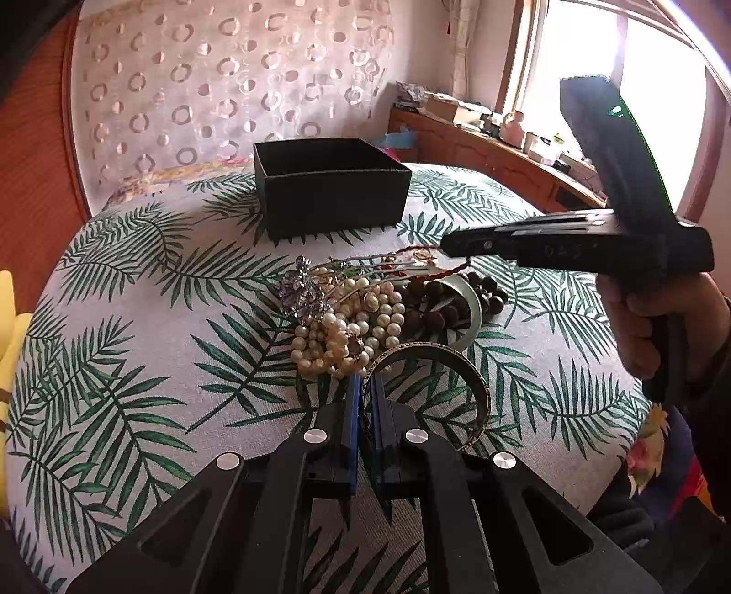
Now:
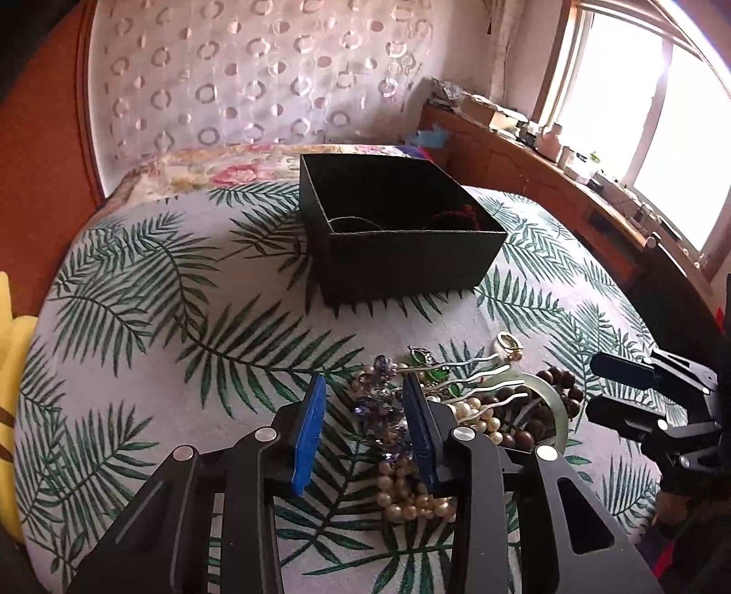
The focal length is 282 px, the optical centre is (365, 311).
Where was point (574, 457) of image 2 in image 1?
[506, 349]
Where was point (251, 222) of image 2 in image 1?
[218, 200]
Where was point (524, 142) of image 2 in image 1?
[489, 133]
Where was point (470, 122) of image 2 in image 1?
[435, 120]
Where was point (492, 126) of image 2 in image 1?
[456, 121]
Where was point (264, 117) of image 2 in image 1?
[238, 134]
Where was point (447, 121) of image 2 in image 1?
[413, 122]
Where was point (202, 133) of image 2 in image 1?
[180, 153]
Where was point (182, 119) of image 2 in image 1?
[161, 141]
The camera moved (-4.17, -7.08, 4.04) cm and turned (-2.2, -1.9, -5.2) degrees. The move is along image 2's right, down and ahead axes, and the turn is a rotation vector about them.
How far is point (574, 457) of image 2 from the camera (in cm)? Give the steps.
In image 1: (506, 349)
Lens distortion: too large to triangulate
Depth by eye ≈ 13.1 cm
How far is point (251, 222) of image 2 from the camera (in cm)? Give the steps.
In image 1: (218, 200)
Lens distortion: too large to triangulate
Depth by eye ≈ 22.8 cm
